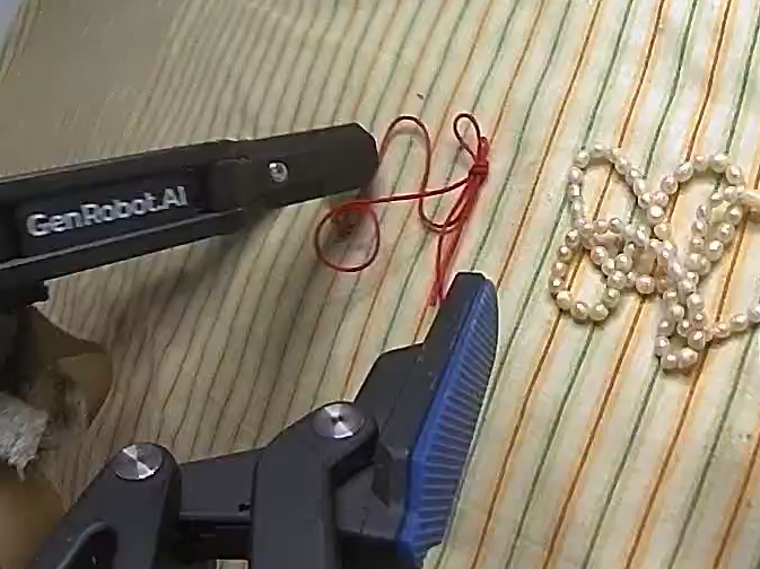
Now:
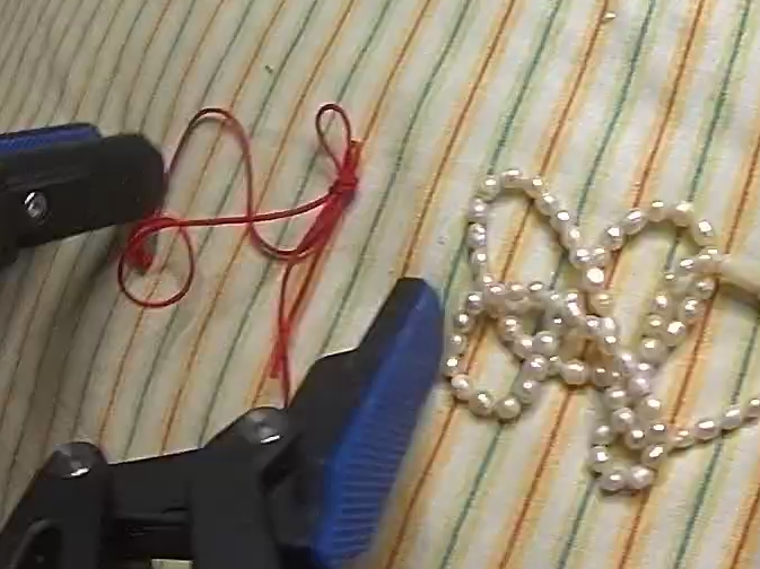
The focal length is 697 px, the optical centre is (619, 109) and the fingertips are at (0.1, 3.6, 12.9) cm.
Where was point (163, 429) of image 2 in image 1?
[348, 366]
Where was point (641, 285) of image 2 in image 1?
[691, 216]
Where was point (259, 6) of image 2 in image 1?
[407, 50]
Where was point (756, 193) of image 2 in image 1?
out of view
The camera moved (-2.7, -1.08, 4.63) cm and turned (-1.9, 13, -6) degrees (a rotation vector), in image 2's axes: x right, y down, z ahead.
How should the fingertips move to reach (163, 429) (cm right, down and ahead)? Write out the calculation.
Match in image 1: (348, 366)
Lens distortion: too large to triangulate
Estimated depth ≈ 11.0 cm
Right of the camera ≈ -9.5 cm
Down from the camera ≈ 6.6 cm
Offset = (right, down, depth) − fingertips = (-9.5, 6.6, 11.0) − (0.1, 3.6, 12.9) = (-9.6, 3.0, -1.9) cm
Is that point where the fingertips would close? no
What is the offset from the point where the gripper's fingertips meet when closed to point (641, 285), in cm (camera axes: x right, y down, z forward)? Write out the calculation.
Match in image 1: (691, 216)
Lens distortion: small
Corrected for the turn = (691, 216) rotated by (1.9, -13, 6) degrees = (522, 191)
Parallax in x = 522 − 641 = -119 px
Pixels from centre = 522 − 619 = -97 px
Depth = (focal length × move right − pixels from centre × move ahead) / parallax = (697 × (-2.7) − (-97) × 4.63) / (-119) = (-1881.9 − (-449.11)) / (-119) = -1432.79 / (-119) = 12.0 cm
Right of the camera = (x − centre x) × depth / focal length = (641 − 619) × 12.0 / 697 = 0.4 cm
Down from the camera = (y − centre y) × depth / focal length = (285 − 109) × 12.0 / 697 = 3.0 cm
Offset = (right, down, depth) − fingertips = (0.4, 3.0, 12.0) − (0.1, 3.6, 12.9) = (0.3, -0.6, -0.9) cm
Is that point where the fingertips would close? yes
